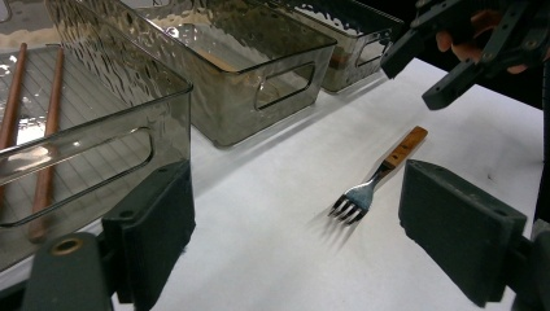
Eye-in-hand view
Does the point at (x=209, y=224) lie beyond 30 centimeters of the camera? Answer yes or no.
No

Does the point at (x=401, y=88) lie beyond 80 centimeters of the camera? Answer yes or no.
No

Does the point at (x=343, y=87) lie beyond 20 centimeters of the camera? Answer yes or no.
Yes

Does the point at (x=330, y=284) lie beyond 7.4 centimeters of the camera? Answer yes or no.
Yes

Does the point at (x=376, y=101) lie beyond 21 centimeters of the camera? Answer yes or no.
Yes

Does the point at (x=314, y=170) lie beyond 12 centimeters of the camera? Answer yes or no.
Yes

